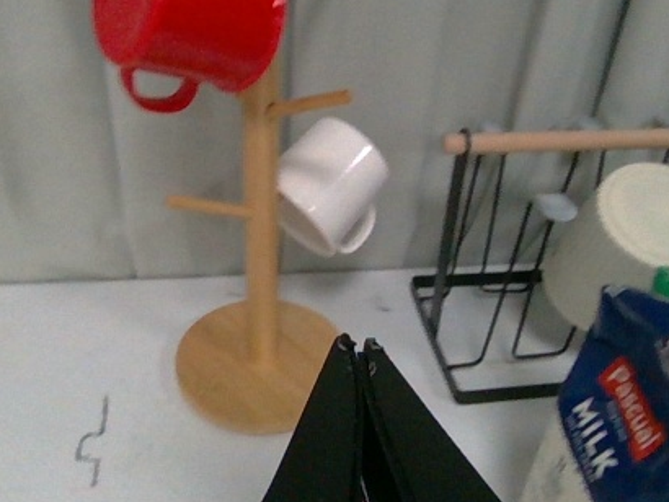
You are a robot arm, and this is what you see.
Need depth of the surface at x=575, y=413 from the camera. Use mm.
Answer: 314 millimetres.
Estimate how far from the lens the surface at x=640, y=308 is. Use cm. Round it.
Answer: Depth: 27 centimetres.
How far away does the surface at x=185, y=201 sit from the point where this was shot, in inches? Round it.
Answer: Approximately 14 inches.
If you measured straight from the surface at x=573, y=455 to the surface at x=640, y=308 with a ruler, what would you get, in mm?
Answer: approx 81 millimetres
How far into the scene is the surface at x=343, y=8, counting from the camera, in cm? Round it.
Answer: Maybe 41 centimetres.
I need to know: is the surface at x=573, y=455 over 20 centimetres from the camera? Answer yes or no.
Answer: Yes
